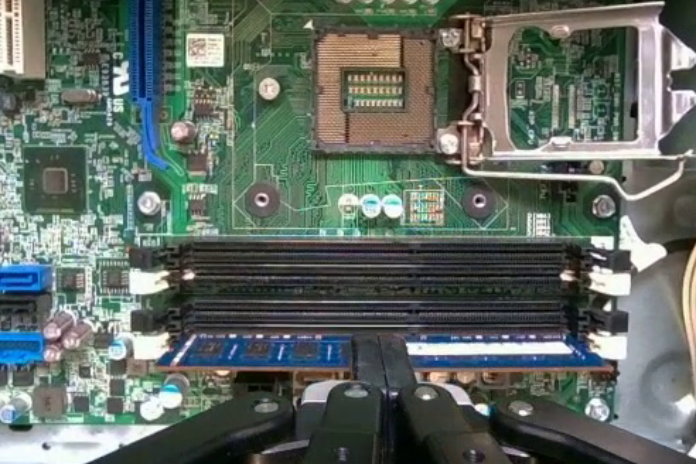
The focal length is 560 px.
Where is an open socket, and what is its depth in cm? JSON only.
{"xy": [374, 88], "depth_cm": 19.1}
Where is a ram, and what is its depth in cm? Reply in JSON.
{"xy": [266, 350], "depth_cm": 17.6}
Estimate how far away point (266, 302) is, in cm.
19.0
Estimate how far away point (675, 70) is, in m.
0.173
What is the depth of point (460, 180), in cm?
19.3
